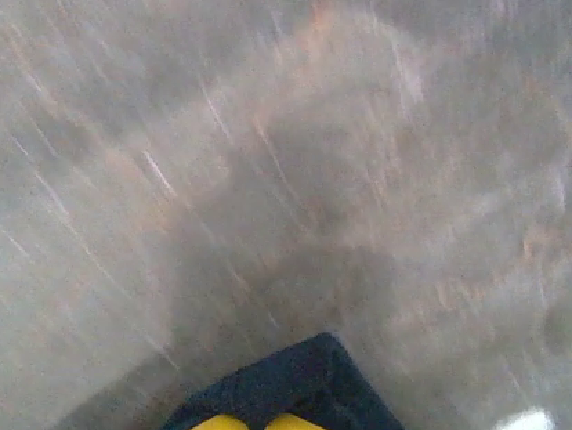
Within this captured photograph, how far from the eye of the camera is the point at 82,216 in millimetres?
127

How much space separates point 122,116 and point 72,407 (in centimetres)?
7.3

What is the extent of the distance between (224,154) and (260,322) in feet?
0.135

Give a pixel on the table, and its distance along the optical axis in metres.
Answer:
(91, 119), 0.125 metres

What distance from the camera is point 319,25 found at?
0.406 feet

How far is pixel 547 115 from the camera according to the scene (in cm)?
12.6

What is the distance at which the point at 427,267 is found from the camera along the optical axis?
12.8cm

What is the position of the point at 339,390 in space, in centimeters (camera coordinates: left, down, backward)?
(-1.2, 4.1, -12.5)

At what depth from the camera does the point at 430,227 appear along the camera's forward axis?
0.419 ft

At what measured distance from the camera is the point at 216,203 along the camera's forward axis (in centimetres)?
12.7

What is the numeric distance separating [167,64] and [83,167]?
0.031 meters

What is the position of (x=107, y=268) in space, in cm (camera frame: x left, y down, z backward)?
(4.3, 1.3, -12.8)

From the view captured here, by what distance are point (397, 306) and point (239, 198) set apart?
0.045m

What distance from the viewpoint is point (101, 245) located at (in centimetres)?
12.8

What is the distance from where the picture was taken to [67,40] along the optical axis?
124 mm
